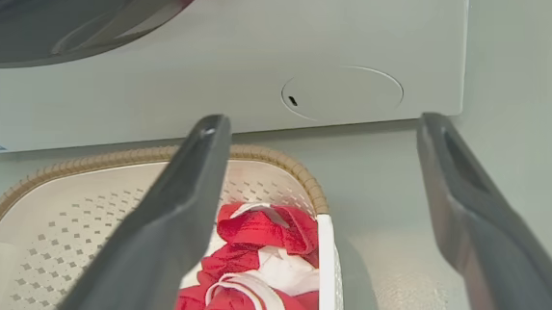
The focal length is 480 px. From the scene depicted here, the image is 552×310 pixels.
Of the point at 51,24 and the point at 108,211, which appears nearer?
the point at 51,24

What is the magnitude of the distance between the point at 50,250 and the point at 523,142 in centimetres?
45.1

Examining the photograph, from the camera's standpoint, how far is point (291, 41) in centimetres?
36.9

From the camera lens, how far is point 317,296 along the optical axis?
1.177 feet

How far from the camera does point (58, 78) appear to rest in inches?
17.09

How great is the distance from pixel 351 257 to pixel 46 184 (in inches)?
10.72

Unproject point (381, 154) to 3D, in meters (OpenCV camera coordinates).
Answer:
(0.109, -0.001, 0.490)

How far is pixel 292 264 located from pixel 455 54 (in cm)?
21.6

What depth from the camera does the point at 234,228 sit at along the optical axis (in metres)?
0.432

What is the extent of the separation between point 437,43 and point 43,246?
0.380m

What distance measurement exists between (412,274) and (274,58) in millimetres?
229

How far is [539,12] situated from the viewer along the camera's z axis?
49.9 cm

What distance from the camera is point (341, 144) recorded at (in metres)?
0.511

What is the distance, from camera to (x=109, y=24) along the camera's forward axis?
33.3cm

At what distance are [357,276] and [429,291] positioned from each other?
6.6cm

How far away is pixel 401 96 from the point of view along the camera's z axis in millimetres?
426

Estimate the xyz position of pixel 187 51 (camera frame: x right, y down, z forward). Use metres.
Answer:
(-0.070, -0.083, 0.386)

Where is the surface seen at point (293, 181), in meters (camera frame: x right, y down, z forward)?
(0.013, 0.019, 0.356)

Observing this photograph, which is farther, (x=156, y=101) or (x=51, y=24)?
(x=156, y=101)

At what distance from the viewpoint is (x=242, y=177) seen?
0.401 metres
